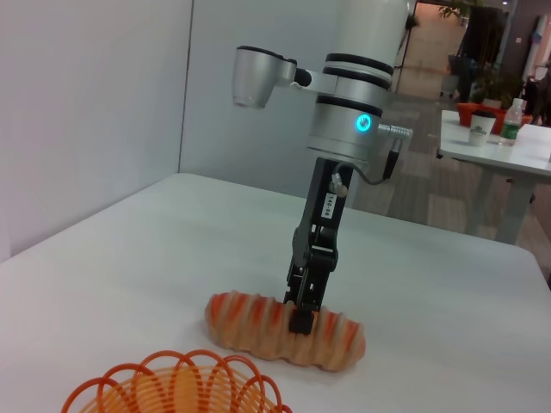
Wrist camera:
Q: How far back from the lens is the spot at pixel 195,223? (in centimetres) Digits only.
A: 69.6
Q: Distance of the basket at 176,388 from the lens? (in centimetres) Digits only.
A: 35.2
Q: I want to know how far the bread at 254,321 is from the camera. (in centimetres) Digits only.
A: 43.6
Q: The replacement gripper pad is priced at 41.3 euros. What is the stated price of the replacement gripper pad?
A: The replacement gripper pad is priced at 41.3 euros.
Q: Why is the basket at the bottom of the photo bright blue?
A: It is not blue; it is orange.
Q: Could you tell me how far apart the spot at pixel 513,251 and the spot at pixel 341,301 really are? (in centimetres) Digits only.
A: 33.7
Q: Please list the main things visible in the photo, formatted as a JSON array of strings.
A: ["robot arm", "black gripper", "bread-like object", "orange basket", "white tables", "bottle", "cup", "plants", "wall panels"]
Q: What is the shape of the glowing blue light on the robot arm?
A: Round, like a ring.
